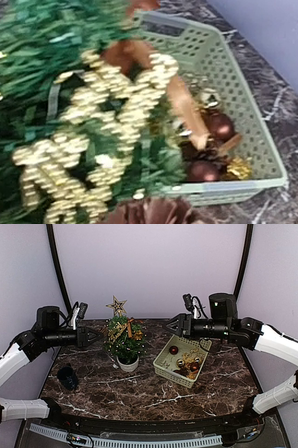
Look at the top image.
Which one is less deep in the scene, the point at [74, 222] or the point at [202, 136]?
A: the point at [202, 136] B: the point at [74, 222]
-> B
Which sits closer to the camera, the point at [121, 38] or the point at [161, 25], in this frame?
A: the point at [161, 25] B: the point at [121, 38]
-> B
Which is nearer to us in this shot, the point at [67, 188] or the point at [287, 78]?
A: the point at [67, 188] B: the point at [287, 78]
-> A
